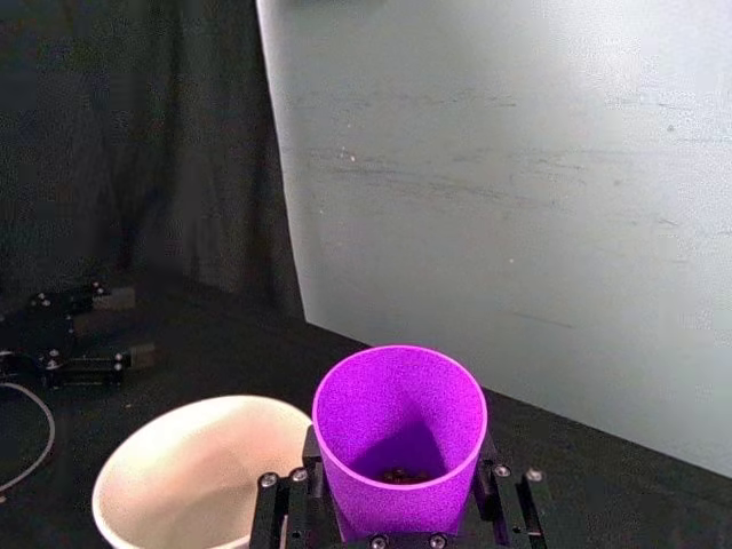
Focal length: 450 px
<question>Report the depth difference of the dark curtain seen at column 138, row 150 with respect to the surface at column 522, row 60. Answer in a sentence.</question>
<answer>The front-to-back separation from the surface at column 522, row 60 back to the dark curtain seen at column 138, row 150 is 6.8 inches.</answer>
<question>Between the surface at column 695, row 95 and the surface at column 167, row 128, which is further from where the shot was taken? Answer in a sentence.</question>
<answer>Between the surface at column 695, row 95 and the surface at column 167, row 128, the one that lies farther from the camera is the surface at column 167, row 128.</answer>
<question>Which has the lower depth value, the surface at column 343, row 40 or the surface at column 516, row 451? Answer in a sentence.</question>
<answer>The nearer to the camera, of the surface at column 343, row 40 and the surface at column 516, row 451, is the surface at column 516, row 451.</answer>
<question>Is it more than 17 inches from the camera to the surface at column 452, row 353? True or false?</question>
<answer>true</answer>
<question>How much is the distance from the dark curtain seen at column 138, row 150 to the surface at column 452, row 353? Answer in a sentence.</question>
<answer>Between the dark curtain seen at column 138, row 150 and the surface at column 452, row 353, the distance is 26.9 inches.</answer>
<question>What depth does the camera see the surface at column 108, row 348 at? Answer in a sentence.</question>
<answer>The surface at column 108, row 348 lies at roughly 22.7 inches from the camera.</answer>
